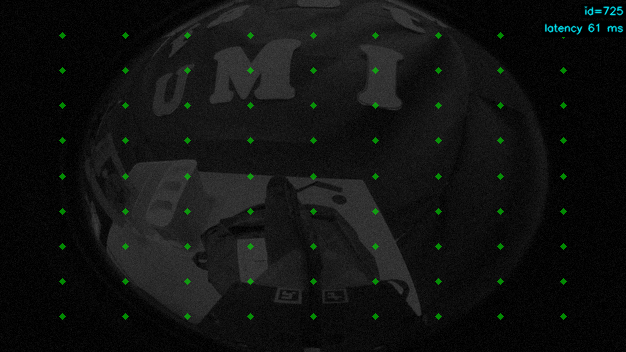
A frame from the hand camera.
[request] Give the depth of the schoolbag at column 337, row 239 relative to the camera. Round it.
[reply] 38 centimeters
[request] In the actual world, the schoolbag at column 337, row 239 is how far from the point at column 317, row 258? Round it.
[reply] 28 centimeters
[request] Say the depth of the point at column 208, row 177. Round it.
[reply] 67 centimeters
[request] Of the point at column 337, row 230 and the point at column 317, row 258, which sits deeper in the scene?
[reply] the point at column 337, row 230
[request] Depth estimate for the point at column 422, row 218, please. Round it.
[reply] 70 centimeters
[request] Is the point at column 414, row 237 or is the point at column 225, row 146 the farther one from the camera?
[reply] the point at column 414, row 237
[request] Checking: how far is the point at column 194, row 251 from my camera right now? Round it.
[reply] 35 centimeters
